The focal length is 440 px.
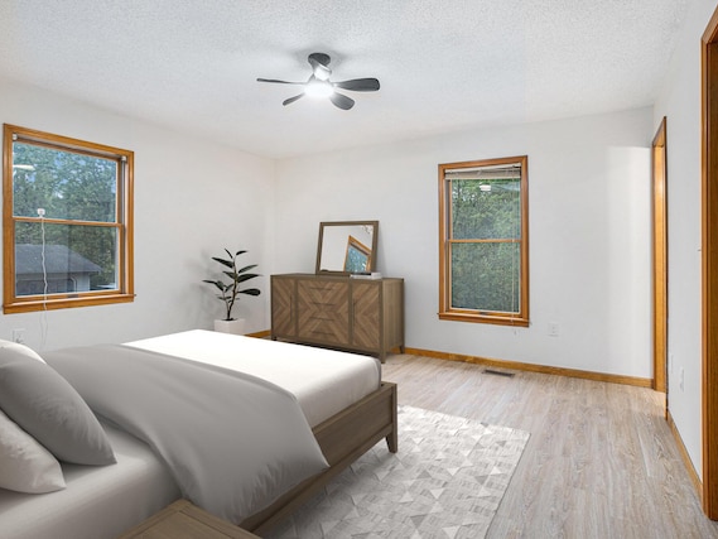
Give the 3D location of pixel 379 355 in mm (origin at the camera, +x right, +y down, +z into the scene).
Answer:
(216, 908, 4605)

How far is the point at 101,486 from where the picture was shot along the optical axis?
1.21m

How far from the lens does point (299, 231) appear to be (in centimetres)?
577

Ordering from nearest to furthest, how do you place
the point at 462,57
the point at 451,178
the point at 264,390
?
the point at 264,390 < the point at 462,57 < the point at 451,178

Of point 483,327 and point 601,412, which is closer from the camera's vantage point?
point 601,412

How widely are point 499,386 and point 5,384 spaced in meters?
3.42

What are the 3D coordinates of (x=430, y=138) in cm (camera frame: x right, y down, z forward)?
(79, -144, 476)

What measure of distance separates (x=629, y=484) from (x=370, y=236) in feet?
11.5

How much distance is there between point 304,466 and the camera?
1.65 meters

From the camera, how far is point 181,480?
4.35 ft

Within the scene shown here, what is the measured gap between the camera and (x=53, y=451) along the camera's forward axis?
4.09 feet

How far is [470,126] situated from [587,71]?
1.43 metres

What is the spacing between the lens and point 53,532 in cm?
107

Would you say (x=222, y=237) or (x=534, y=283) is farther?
(x=222, y=237)

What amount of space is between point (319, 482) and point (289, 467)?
375 millimetres

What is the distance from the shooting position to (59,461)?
1.28 meters

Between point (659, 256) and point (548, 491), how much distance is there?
2.52 meters

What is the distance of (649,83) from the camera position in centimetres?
326

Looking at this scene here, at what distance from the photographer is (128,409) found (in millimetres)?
1512

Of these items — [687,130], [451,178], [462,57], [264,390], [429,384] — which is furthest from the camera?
[451,178]

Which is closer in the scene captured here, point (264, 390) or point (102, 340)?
point (264, 390)

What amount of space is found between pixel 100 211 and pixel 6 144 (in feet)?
2.89

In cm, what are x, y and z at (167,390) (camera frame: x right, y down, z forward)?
(-74, 47, 169)
